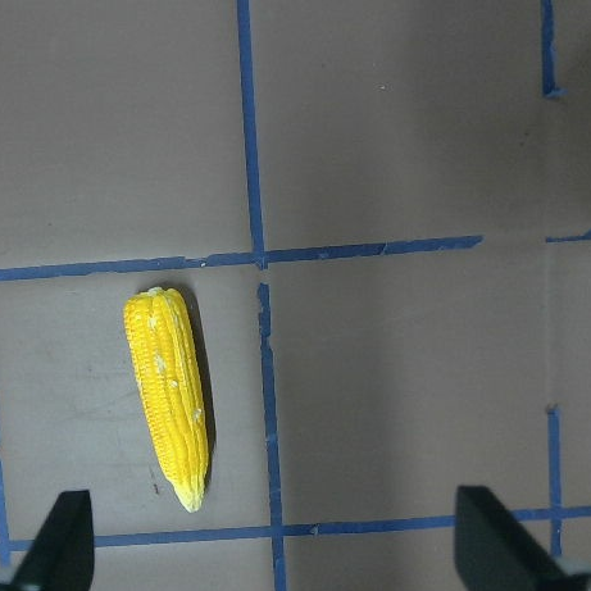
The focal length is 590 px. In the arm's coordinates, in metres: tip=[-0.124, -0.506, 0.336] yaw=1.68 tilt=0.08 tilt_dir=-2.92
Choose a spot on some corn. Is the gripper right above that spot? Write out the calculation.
Corn: pixel (158, 324)
Where the gripper would land: (244, 341)
Error right in the picture: about -0.067 m
Error up in the picture: about 0.019 m
Picture right, in the arm's axes = (cos(yaw), sin(yaw)) = (cos(1.68), sin(1.68)) = (-0.109, 0.994)
Picture up, in the arm's axes = (-sin(yaw), cos(yaw)) = (-0.994, -0.109)
Move = error right * picture right + error up * picture up = -0.067 * (-0.109, 0.994) + 0.019 * (-0.994, -0.109) = (-0.012, -0.069) m
Goal = tip + move = (-0.124, -0.506) + (-0.012, -0.069) = (-0.136, -0.575) m
Length of the move = sqrt((-0.012)^2 + (-0.069)^2) = 0.070 m
Lined up (within 0.02 m)? 0.070 >= 0.02, so no
